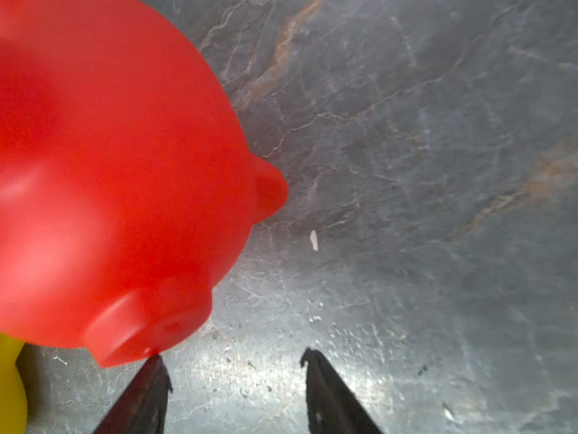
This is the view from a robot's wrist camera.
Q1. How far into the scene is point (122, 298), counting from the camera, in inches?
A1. approx. 2.6 inches

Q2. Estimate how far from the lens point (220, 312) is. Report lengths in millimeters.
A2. approx. 153 millimeters

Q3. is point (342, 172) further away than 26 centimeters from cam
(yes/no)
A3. no

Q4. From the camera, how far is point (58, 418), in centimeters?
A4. approx. 19.1 centimeters

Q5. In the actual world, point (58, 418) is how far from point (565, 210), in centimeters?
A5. approx. 31.0 centimeters

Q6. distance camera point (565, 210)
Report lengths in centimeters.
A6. approx. 12.0 centimeters

